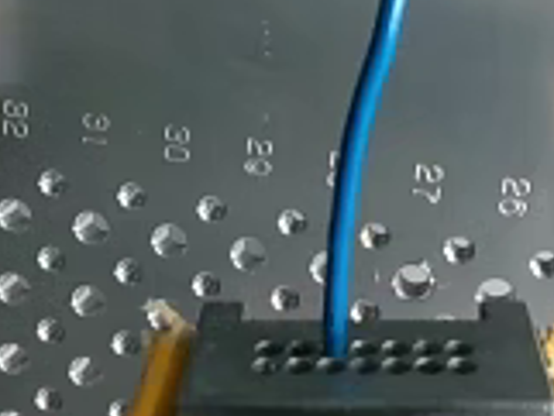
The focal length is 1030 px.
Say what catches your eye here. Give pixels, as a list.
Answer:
- black perforated block (369,383)
- blue cable (380,73)

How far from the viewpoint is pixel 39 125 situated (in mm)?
253

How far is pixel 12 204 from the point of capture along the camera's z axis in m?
0.261

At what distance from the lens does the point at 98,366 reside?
271 millimetres

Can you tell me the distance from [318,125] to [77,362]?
9.3 centimetres

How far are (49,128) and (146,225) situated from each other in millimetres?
32

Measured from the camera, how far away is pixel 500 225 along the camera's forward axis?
0.769ft

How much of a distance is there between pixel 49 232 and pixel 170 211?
0.032 m

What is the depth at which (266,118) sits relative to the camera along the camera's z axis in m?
0.239

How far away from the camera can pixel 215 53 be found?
0.777 feet

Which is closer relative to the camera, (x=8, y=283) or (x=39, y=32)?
(x=39, y=32)

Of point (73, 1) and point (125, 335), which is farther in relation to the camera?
point (125, 335)

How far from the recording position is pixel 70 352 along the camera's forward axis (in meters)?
0.271

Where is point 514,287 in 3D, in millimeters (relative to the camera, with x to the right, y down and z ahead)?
(56, 19, 239)

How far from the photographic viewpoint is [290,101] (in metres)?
0.236

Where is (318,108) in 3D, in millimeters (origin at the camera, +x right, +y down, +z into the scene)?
(9, -23, 236)

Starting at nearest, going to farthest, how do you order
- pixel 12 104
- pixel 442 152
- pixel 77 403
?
pixel 442 152, pixel 12 104, pixel 77 403

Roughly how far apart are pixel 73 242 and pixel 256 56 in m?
0.067
